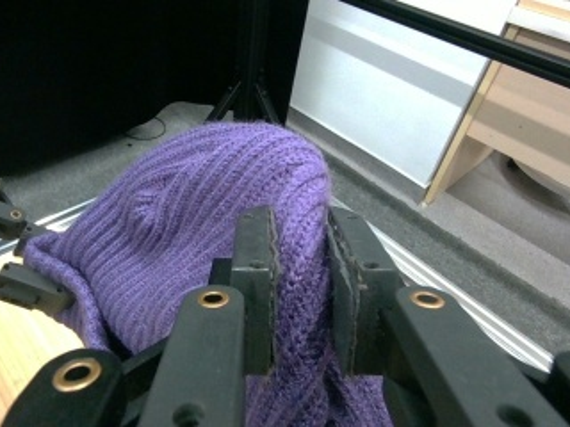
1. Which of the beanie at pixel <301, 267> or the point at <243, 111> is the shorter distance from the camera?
The beanie at pixel <301, 267>
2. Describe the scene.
A black gripper is pinching a purple ribbed knit item, while another gripper at the left holds its other end. A light wooden surface is at the lower left. Behind are grey carpet, a dark backdrop, a white panel and light wooden furniture.
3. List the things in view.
A purple ribbed knit item, black gripper fingers, a second gripper at the left edge, a light wooden surface, grey carpet, a white panel, wooden furniture and a black curtain or backdrop.
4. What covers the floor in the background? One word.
Carpet
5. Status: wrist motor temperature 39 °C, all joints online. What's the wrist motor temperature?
The wrist motor temperature is 39 °C.
